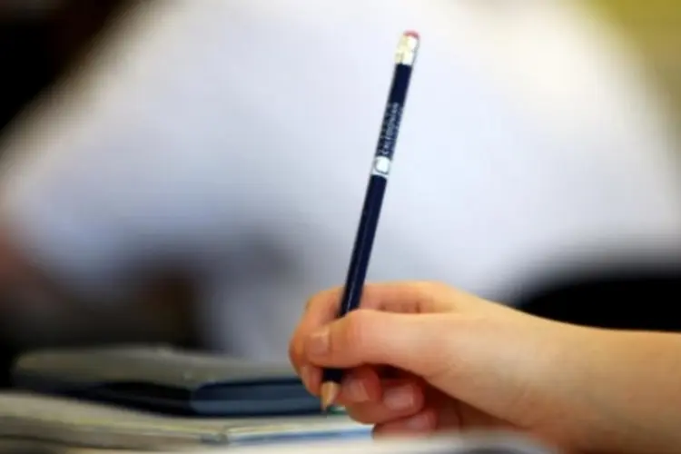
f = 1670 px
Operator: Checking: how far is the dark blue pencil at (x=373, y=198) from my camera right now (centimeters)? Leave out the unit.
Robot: 75.7
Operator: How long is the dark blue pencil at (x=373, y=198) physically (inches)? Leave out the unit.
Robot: 6.9
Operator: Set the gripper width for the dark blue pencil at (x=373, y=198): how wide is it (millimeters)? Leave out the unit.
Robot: 8
